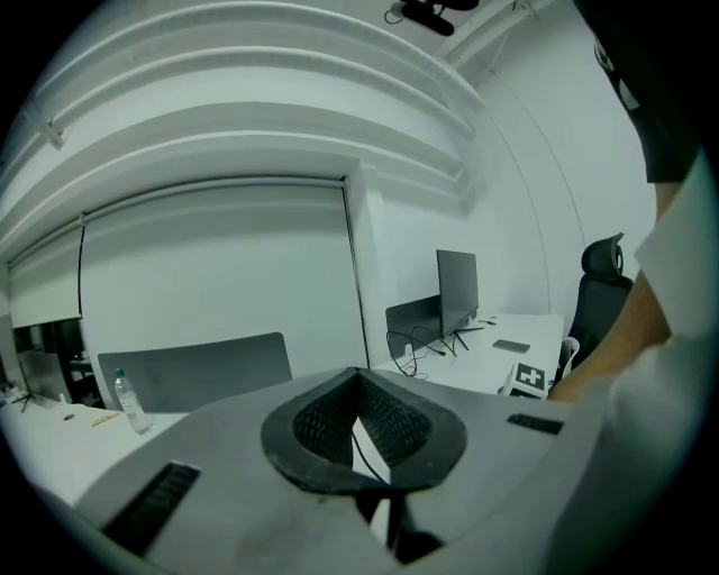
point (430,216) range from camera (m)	1.04
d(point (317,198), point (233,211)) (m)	0.47
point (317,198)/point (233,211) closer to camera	point (233,211)
